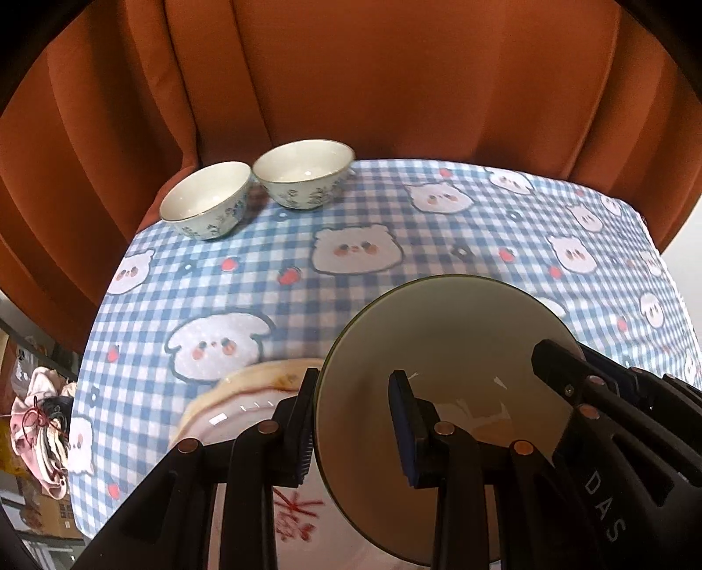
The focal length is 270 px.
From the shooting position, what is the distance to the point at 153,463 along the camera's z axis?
0.550 feet

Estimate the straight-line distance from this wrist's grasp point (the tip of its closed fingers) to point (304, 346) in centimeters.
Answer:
11.4

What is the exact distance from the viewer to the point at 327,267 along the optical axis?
0.28 meters

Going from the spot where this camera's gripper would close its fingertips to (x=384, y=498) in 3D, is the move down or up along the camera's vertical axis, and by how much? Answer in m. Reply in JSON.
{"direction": "down", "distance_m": 0.043}

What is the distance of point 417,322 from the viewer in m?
0.12

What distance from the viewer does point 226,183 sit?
1.002 feet

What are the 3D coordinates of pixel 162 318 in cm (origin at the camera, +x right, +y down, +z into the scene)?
(-21.8, 1.3, 25.1)

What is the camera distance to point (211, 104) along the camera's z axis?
0.857 feet

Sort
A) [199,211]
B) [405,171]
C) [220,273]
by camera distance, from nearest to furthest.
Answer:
[220,273], [199,211], [405,171]

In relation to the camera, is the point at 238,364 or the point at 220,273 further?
the point at 220,273

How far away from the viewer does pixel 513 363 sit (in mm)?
114

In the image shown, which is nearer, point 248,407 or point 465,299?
point 465,299

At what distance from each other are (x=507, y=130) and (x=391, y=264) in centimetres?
35.4

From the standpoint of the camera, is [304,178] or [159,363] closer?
[159,363]

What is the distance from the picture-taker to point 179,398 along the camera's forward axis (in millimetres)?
205

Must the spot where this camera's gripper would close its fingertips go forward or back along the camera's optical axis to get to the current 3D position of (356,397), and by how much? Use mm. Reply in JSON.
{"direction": "back", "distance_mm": 23}

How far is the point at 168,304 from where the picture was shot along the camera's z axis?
0.26m

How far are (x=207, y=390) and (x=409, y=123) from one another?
0.45 metres

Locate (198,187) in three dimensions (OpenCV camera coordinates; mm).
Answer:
(-211, -162, 297)

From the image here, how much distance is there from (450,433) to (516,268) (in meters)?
0.28

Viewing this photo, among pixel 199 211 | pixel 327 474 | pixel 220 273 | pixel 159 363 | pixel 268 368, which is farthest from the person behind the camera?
pixel 199 211

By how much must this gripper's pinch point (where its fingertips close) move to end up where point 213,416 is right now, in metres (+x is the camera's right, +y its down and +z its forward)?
(-0.093, 0.038, 0.021)

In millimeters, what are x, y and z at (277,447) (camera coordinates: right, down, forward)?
(-23, 42, 71)

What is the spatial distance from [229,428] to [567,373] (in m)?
0.19

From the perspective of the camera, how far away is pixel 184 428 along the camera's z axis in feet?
0.49

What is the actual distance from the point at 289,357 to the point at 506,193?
0.42m

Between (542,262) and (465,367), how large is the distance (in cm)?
27.4
